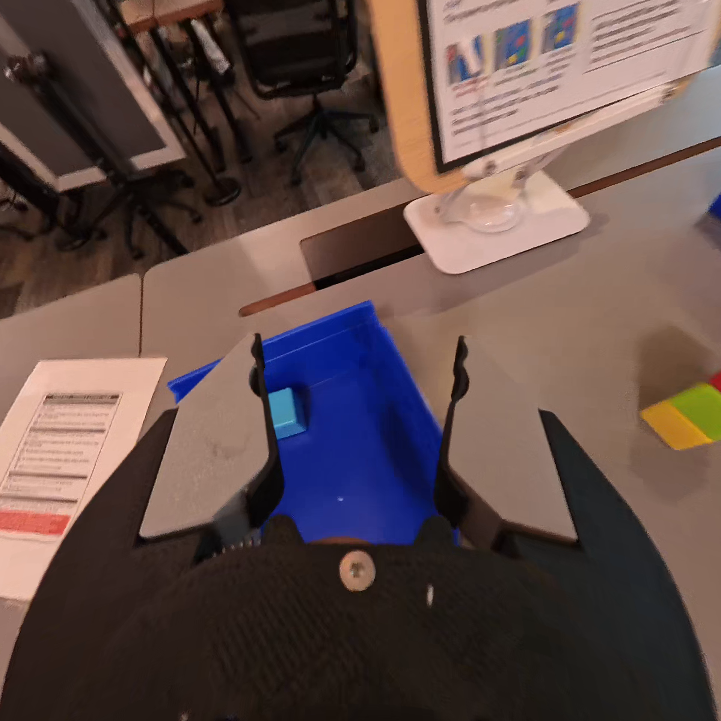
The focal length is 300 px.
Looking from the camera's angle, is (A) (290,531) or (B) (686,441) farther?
(B) (686,441)

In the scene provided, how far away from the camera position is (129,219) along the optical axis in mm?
1712

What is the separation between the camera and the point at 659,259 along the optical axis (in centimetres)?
38.2

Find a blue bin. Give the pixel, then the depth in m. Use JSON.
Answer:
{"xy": [370, 448], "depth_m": 0.330}

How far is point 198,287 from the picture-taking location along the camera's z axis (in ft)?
1.586

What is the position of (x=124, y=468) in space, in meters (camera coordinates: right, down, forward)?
(-0.055, 0.025, 0.070)

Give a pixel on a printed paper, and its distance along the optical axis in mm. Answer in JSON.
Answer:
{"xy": [70, 448], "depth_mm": 385}

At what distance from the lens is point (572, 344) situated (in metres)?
0.351

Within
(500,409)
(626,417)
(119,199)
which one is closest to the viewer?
(500,409)

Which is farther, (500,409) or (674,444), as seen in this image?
(674,444)

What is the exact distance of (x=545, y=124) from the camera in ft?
0.933

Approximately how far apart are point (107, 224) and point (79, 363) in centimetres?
207.5

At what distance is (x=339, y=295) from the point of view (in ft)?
1.422

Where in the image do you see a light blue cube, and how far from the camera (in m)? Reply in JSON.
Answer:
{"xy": [287, 413], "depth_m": 0.317}

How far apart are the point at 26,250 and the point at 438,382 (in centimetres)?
279.5

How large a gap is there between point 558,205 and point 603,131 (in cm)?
20.0

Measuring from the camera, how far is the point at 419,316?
399mm

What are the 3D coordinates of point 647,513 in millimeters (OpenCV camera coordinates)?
(257, 137, 271)

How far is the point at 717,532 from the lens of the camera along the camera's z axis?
0.848 feet

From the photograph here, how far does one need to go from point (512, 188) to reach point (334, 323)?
1.254ft
